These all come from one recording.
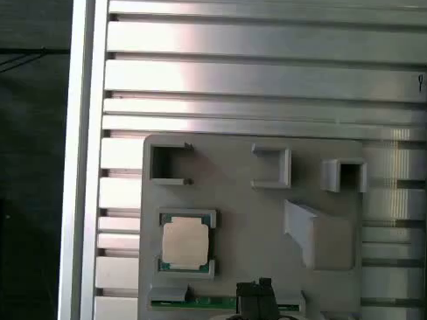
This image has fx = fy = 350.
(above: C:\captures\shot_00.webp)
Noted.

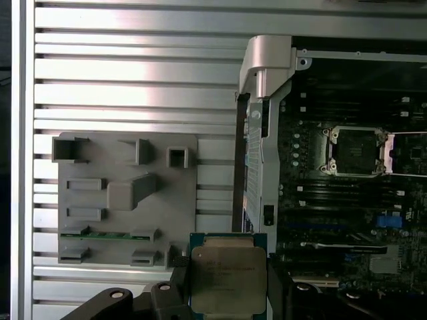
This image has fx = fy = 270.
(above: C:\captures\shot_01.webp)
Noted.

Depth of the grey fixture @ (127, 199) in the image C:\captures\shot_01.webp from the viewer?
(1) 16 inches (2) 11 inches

(2)

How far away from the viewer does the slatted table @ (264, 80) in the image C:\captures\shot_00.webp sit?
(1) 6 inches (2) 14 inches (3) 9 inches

(2)

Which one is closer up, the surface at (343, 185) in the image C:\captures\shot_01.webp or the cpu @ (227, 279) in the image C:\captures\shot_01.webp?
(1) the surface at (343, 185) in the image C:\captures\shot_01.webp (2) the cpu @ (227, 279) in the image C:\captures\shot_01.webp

(2)

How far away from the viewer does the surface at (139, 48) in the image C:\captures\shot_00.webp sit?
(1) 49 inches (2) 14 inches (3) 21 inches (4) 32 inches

(2)

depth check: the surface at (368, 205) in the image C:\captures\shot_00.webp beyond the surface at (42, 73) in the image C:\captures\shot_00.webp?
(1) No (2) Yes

(1)

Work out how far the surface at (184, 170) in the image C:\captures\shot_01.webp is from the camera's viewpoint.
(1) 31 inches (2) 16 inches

(2)

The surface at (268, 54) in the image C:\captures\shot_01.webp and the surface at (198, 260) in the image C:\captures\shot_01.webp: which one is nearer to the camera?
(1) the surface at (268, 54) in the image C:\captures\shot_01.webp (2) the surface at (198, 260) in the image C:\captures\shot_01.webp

(2)

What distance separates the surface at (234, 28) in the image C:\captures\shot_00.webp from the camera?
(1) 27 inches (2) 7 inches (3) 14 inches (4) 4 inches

(3)

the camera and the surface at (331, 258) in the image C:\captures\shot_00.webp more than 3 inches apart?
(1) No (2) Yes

(2)

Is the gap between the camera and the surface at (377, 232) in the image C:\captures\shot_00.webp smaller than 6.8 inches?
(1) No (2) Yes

(1)

